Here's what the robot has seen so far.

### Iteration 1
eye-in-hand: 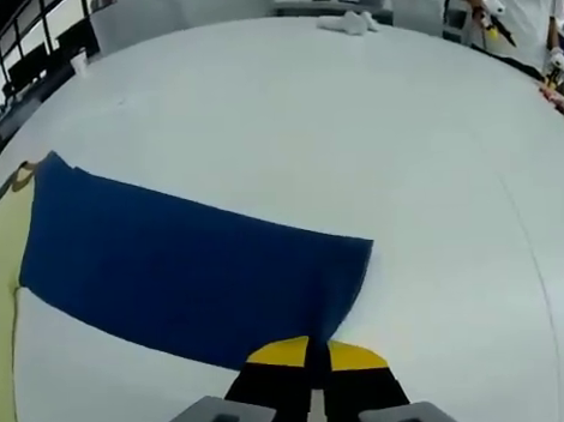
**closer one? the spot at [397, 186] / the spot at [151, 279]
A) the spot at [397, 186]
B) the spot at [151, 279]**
B

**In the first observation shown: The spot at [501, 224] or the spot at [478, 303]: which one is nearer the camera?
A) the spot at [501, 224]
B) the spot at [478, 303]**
B


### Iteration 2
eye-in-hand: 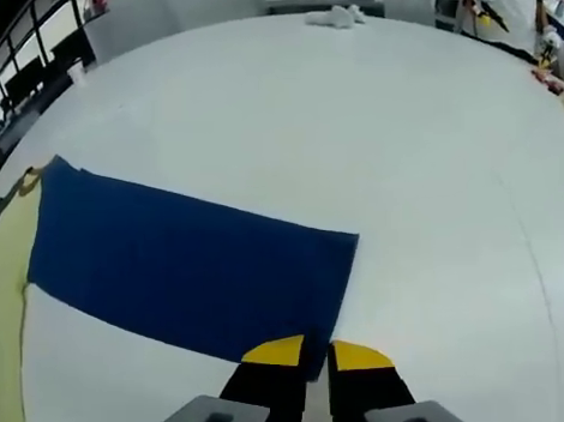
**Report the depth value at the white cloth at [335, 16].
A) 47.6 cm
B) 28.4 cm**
A

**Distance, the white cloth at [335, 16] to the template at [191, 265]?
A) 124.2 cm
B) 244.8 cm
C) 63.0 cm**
C

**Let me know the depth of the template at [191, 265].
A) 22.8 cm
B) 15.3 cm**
B

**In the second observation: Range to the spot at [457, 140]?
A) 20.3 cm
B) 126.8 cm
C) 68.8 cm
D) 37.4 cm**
A

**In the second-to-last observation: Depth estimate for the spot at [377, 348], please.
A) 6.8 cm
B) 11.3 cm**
B

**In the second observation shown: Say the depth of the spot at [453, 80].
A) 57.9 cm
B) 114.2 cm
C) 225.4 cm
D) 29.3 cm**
D

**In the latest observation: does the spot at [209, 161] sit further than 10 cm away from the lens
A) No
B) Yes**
B

